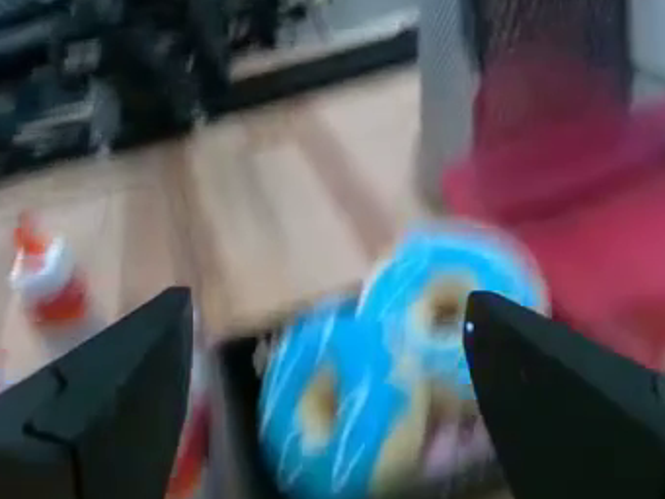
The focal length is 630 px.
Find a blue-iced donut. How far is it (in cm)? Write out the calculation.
Location: (342, 400)
Edges: (278, 342), (388, 484)
Size in the image = √((388 − 278)² + (484 − 342)²) = 180 px
True size ≈ 7.7 cm
Distance from the camera = focal length × true size / size in the image = 630 × 7.7 / 180 = 26.9 cm
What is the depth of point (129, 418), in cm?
7.3
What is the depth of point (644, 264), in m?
0.375
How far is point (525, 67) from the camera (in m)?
0.395
